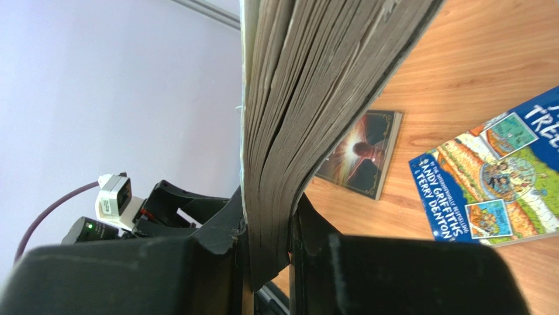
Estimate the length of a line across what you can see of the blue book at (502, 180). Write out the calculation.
Real span ≈ 13.1 cm
Opposite edges: (483, 123), (523, 240)
Span in the image = √((523 - 483)² + (240 - 123)²) = 124 px
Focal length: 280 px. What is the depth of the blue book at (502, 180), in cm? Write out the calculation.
Distance = focal length · real span / span in the image = 280 · 13.1 / 124 = 29.6 cm
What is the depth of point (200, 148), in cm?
89.3
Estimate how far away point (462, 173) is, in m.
0.34
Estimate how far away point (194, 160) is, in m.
0.89
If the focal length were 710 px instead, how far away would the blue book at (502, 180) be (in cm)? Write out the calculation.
Distance = focal length · real span / span in the image = 710 · 13.1 / 124 = 75.0 cm
